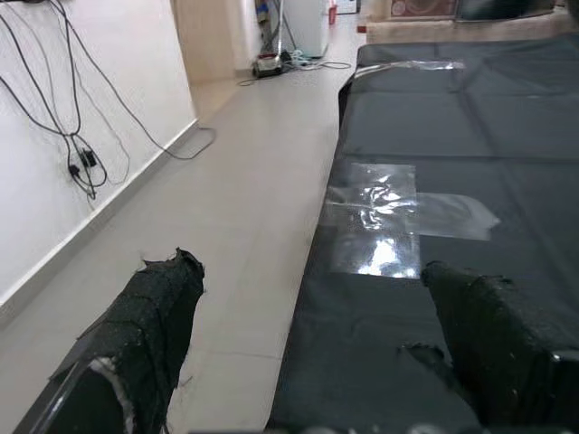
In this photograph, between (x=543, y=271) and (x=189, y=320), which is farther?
(x=543, y=271)

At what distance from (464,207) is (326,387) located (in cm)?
19.9

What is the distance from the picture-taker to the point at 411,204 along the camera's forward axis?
0.315m

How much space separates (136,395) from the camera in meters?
0.065

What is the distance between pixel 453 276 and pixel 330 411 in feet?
0.393

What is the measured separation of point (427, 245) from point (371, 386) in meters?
0.126

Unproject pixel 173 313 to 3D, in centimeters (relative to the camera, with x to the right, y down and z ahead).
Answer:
(-2.6, 2.1, 8.1)

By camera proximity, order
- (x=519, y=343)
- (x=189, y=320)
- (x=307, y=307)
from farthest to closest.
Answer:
1. (x=307, y=307)
2. (x=189, y=320)
3. (x=519, y=343)

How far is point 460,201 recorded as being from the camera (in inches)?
12.40

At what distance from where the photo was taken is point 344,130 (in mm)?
446

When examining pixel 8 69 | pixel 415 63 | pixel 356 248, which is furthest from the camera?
pixel 8 69

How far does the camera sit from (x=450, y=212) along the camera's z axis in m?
0.304

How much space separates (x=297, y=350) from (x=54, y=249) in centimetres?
138.8

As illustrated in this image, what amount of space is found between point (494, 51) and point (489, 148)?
50.4 cm

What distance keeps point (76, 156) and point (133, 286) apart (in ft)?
4.949

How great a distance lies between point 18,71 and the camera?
3.636 ft

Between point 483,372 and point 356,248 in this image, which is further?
point 356,248

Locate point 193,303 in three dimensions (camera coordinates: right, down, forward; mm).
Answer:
(-26, 22, 94)

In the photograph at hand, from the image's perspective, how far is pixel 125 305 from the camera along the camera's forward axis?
0.240ft

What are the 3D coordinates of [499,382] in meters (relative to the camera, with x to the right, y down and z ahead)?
(0.040, 0.032, 0.070)

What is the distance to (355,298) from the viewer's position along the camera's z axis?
0.760 feet

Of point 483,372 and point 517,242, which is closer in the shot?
point 483,372

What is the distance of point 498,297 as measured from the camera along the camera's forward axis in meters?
0.074
